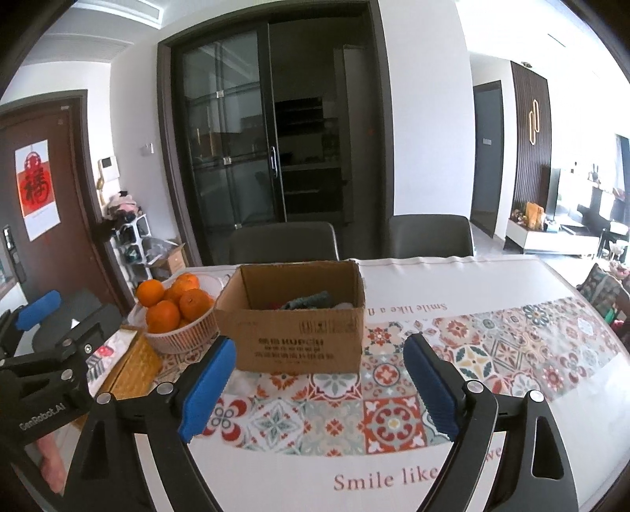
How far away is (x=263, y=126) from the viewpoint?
4.456ft

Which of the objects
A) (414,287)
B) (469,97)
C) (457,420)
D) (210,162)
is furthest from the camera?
(210,162)

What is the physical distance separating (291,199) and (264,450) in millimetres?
1727

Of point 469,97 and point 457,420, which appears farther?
point 469,97

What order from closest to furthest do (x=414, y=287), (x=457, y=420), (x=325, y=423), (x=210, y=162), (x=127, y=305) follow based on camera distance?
(x=457, y=420)
(x=325, y=423)
(x=414, y=287)
(x=210, y=162)
(x=127, y=305)

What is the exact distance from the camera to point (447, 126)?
118.1cm

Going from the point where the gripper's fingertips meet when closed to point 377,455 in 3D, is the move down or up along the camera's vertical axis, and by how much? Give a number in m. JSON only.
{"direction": "down", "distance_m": 0.225}

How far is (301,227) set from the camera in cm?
77.9

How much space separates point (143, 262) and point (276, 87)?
162.7cm

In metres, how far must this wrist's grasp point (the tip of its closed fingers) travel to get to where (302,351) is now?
0.263

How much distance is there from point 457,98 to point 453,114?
0.127 meters

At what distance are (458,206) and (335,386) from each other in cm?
155.5

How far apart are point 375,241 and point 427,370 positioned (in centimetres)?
181.3

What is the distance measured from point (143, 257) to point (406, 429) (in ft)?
6.469

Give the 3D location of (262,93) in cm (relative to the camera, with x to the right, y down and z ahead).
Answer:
(-36.7, -115.1, 123.3)

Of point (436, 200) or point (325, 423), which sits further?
point (436, 200)

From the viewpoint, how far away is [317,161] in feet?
5.340

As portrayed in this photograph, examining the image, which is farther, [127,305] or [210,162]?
[127,305]

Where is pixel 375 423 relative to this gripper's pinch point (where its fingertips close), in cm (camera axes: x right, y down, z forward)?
(8.6, 19.7, 18.5)

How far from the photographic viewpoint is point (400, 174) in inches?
54.05

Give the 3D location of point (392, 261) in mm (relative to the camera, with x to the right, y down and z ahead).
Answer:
(236, -32, 751)

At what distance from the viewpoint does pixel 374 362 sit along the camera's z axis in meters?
0.424

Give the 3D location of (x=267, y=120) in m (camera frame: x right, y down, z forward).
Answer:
(-0.331, -0.977, 1.328)

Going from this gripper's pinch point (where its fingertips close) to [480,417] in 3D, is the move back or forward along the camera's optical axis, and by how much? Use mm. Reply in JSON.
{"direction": "back", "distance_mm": 74}

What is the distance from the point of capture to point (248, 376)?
41.2 centimetres

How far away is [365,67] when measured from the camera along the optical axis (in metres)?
1.212

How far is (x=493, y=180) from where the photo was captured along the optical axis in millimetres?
2347
